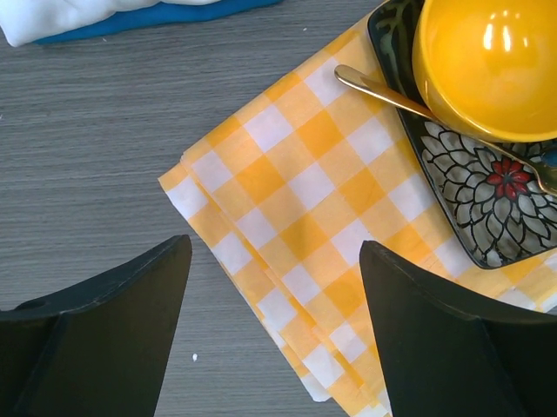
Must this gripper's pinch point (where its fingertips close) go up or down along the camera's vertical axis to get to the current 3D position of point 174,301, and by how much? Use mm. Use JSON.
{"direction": "down", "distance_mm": 18}

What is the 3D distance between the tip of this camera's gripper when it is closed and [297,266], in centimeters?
9.2

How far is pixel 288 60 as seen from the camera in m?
0.253

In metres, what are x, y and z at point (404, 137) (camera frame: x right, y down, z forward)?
(0.087, -0.049, 0.238)

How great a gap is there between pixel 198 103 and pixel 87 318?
8.31 inches

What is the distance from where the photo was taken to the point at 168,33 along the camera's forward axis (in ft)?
0.844

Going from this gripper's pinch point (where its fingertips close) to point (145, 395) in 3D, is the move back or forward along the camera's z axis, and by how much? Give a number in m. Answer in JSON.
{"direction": "back", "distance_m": 0.045}

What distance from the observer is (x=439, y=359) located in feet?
0.255

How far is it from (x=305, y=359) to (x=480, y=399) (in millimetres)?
180

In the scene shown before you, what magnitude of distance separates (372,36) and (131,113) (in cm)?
18.1

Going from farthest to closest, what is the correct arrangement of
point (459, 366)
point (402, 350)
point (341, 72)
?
1. point (341, 72)
2. point (402, 350)
3. point (459, 366)

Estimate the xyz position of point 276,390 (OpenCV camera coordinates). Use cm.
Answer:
(-0.3, 13.6, 25.2)

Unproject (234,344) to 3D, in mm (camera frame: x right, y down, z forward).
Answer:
(-34, 102, 254)

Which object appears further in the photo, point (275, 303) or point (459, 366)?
point (275, 303)

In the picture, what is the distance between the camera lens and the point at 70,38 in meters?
0.252

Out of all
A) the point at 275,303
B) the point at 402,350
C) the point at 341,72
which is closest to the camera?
the point at 402,350

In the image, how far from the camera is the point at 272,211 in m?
0.235

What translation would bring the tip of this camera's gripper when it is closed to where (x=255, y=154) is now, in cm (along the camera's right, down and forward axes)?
(-1.4, -5.5, 8.3)

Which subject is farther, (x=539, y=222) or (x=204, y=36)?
(x=204, y=36)

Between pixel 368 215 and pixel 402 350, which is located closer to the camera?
pixel 402 350

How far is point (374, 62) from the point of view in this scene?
0.231 meters

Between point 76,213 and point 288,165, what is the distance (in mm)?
168

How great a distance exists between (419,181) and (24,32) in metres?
0.284

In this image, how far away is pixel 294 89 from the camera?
232 millimetres

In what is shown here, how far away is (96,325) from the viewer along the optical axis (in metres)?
0.076

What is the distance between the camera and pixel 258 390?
0.253 meters

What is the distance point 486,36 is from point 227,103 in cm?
17.6
